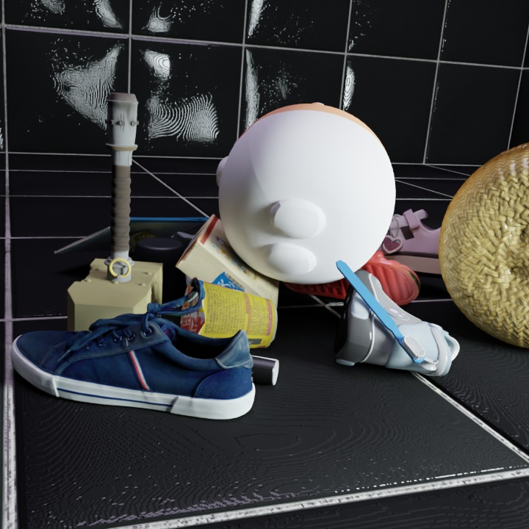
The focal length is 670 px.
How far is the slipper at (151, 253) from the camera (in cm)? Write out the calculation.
Edge pixels: (105, 263), (185, 245)
Real span parallel to the image plane ≈ 14.8 cm
Span in pixels = sqrt((185 - 105)^2 + (263 - 245)^2) = 82 px
Distance from the camera = focal length * real span / span in pixels = 670 * 14.8 / 82 = 120.9 cm
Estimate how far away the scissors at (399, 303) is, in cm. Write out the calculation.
Edge pixels: (342, 302), (411, 302)
Real span parallel to the image plane ≈ 11.9 cm
Span in pixels = 411 - 342 = 69 px
Distance from the camera = focal length * real span / span in pixels = 670 * 11.9 / 69 = 115.6 cm
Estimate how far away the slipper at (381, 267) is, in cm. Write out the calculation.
Edge pixels: (284, 283), (418, 294)
Real span parallel to the image plane ≈ 22.2 cm
Span in pixels = sqrt((418 - 284)^2 + (294 - 283)^2) = 134 px
Distance from the camera = focal length * real span / span in pixels = 670 * 22.2 / 134 = 111.0 cm
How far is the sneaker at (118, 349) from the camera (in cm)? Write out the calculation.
Edge pixels: (13, 341), (252, 373)
Real span parallel to the image plane ≈ 27.4 cm
Span in pixels = sqrt((252 - 13)^2 + (373 - 341)^2) = 241 px
Distance from the camera = focal length * real span / span in pixels = 670 * 27.4 / 241 = 76.2 cm
